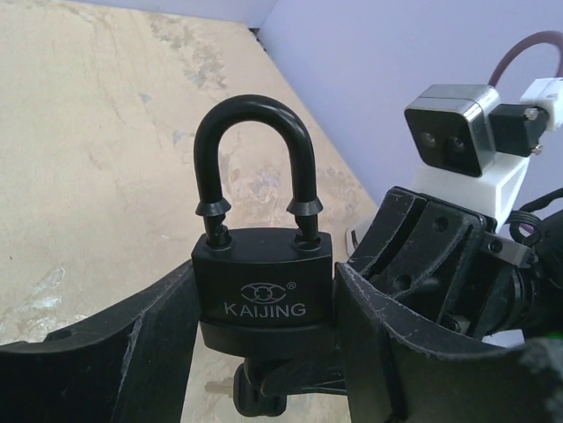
Find the real distance, not the image one, between the shackle at [255, 132] and the black padlock at [264, 282]. Tell me briefly.
Estimated: 19.2 inches.
Which has the lower depth value, the black padlock at [264, 282] or the shackle at [255, 132]? Tell me briefly.
The black padlock, I think.
depth of pixel [208, 224]
Answer in a sentence.
It's about 4.9 inches away.
